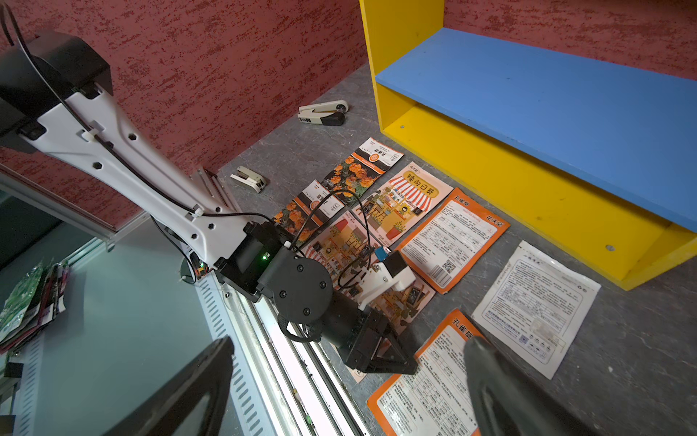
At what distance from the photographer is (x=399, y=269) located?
1.116ft

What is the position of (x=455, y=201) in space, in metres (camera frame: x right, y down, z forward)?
(0.213, -0.021, 0.464)

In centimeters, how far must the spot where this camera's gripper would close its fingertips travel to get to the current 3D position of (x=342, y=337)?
21.6

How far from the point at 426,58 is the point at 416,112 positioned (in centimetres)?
13.8

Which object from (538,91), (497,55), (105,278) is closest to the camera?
(538,91)

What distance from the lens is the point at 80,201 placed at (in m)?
0.615

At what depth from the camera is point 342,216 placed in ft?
1.686

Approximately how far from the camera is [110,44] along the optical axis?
1.681 feet

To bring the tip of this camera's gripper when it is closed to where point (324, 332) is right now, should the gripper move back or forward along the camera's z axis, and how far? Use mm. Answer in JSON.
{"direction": "forward", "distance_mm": 200}

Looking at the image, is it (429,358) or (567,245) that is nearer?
(429,358)

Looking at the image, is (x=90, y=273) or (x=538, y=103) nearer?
(x=538, y=103)

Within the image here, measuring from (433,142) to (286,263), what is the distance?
1.452ft

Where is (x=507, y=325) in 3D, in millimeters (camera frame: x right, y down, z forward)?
(229, 146, 340)

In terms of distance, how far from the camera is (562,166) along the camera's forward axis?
0.987 ft

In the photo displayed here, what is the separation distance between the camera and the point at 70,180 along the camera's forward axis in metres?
0.584

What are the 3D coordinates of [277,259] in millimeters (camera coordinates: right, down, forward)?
(-67, 44, 249)

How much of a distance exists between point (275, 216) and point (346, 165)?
0.204 metres

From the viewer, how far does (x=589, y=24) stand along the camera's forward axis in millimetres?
456

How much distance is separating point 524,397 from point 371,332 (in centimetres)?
23.3

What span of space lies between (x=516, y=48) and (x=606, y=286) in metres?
0.384

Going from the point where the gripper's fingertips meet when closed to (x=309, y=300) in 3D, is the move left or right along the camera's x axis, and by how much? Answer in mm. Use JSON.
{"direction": "left", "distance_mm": 35}

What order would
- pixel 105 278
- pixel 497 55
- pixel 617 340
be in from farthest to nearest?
pixel 105 278 > pixel 497 55 > pixel 617 340

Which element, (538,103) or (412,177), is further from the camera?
(412,177)

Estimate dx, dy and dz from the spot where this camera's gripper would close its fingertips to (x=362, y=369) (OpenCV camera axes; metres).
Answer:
(0.022, 0.124, 0.197)

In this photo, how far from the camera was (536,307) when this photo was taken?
34.2cm

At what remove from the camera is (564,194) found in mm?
407

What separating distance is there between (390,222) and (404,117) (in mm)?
287
